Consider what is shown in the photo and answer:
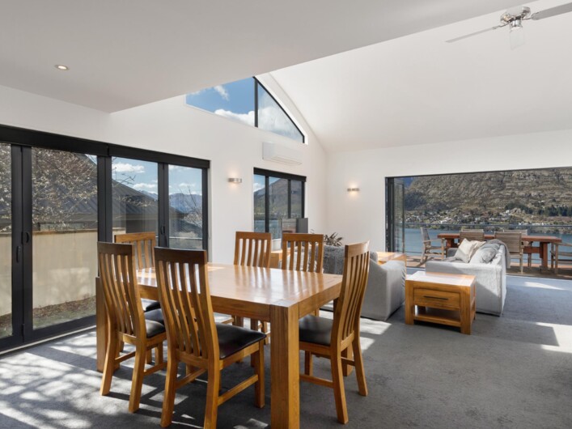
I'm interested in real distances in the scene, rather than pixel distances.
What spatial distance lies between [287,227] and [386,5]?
5.00 m

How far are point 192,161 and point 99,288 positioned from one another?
8.66 ft

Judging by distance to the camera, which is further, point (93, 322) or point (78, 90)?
point (93, 322)

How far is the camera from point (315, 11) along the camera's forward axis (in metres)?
2.13

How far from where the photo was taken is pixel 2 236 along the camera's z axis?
3306mm

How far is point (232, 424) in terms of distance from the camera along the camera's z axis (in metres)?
2.11

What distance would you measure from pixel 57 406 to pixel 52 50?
241 cm

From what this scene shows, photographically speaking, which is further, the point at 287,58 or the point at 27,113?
the point at 27,113

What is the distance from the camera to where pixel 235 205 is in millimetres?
5807

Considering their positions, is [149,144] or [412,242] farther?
[412,242]

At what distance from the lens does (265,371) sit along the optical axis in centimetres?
284

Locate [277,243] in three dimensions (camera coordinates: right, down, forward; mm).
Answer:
(-166, 541, 6865)

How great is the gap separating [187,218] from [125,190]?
3.29 feet

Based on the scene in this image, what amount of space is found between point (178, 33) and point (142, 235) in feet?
5.86

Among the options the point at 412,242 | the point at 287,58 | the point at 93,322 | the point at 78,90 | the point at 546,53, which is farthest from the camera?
the point at 412,242

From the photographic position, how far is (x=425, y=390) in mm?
2485

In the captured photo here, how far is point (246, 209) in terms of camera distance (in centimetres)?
605

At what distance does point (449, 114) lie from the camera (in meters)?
6.36

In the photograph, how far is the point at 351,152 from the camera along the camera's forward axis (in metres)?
8.25

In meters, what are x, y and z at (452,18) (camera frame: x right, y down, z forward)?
(1.03, -1.21, 2.24)

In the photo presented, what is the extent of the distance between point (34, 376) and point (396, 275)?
11.8ft

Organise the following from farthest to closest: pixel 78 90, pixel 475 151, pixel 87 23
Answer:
pixel 475 151 > pixel 78 90 > pixel 87 23

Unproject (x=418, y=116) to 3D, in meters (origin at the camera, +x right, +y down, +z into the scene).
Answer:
(2.41, -1.78, 6.56)
